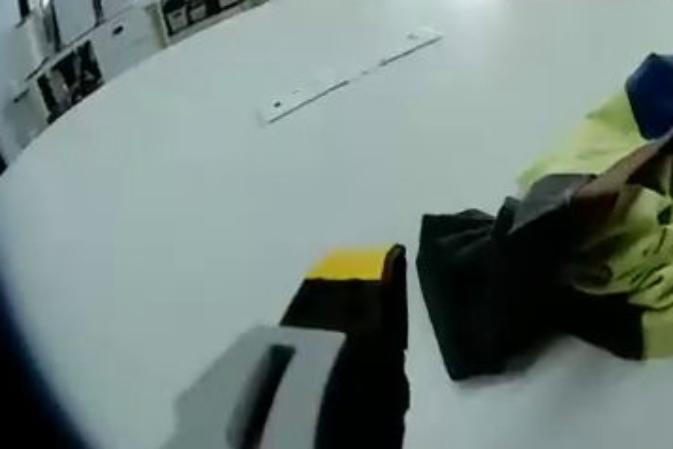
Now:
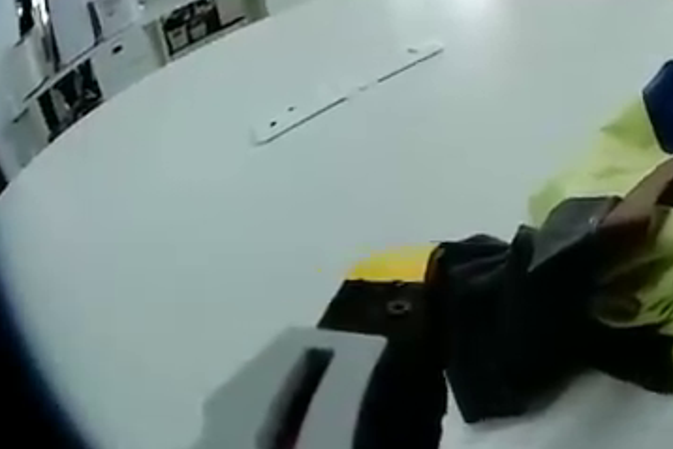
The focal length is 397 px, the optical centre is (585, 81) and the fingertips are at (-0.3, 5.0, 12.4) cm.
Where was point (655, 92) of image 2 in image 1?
[637, 83]
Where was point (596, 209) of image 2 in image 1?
[572, 184]
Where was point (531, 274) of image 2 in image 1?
[510, 237]
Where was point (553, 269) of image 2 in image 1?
[529, 235]
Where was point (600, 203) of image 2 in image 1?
[577, 179]
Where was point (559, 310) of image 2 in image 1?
[535, 276]
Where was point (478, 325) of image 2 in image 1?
[465, 290]
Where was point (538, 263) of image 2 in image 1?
[516, 229]
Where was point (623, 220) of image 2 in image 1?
[592, 193]
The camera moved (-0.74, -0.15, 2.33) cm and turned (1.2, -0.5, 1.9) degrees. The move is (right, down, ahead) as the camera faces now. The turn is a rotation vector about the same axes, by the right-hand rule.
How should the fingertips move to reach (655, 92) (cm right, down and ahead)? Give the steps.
Same point in image 1: (637, 83)
Lens distortion: small
Without the rotation = (637, 83) rotated by (-1.2, 0.5, -1.9) degrees = (641, 90)
Disparity in x = 641 - 655 = -14 px
Pixels from centre = 641 - 585 = 56 px
Depth = (focal length * move right - pixels from centre * move ahead) / disparity = (397 * (-0.74) - 56 * 2.33) / (-14) = (-293.78 - 130.48) / (-14) = -424.26 / (-14) = 30.3 cm
Right of the camera = (x - centre x) * depth / focal length = (655 - 585) * 30.3 / 397 = 5.3 cm
Down from the camera = (y - centre y) * depth / focal length = (92 - 81) * 30.3 / 397 = 0.8 cm
Offset = (right, down, depth) - fingertips = (5.3, 0.8, 30.3) - (-0.3, 5.0, 12.4) = (5.6, -4.2, 17.9) cm
Between the fingers? no
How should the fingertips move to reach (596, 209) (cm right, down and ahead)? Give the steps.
Same point in image 1: (572, 184)
Lens distortion: too large to triangulate
Depth by eye: about 17.2 cm
Right of the camera: about 0.5 cm
Down from the camera: about 5.8 cm
Offset = (right, down, depth) - fingertips = (0.5, 5.8, 17.2) - (-0.3, 5.0, 12.4) = (0.8, 0.8, 4.8) cm
Between the fingers? no
